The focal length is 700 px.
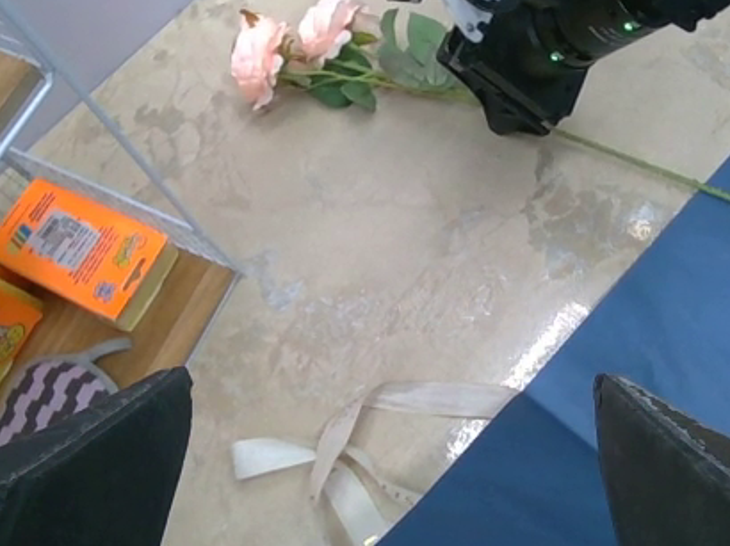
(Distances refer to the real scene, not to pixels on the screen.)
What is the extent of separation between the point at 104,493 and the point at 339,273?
1.431ft

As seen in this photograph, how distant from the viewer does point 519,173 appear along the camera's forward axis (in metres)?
0.55

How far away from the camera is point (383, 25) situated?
0.62 m

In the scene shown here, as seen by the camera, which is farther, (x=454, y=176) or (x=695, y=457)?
(x=454, y=176)

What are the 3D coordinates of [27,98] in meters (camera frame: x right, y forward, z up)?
(-0.157, 0.337, 0.081)

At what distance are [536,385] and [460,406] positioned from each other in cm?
5.8

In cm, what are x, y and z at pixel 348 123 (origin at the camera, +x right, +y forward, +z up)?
(-1.4, 59.6, 12.7)

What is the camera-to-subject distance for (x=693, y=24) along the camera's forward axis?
0.35m

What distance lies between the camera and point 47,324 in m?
0.56

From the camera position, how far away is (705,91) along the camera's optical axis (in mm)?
549

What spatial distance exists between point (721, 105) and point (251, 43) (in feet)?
1.29

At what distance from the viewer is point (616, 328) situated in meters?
0.48

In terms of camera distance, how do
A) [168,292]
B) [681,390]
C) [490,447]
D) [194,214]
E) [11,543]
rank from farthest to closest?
[194,214], [168,292], [681,390], [490,447], [11,543]

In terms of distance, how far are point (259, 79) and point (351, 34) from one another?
0.09 m

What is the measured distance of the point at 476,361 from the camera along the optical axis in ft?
1.64

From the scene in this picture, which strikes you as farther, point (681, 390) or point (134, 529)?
point (681, 390)

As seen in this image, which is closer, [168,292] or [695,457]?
[695,457]

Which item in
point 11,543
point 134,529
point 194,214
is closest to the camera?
point 11,543

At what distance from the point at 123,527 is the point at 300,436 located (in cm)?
39.2

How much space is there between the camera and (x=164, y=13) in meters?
0.67

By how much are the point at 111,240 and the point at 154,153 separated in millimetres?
129

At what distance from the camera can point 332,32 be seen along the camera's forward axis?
580 millimetres

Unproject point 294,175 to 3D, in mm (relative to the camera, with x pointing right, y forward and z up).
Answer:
(-58, 586, 82)
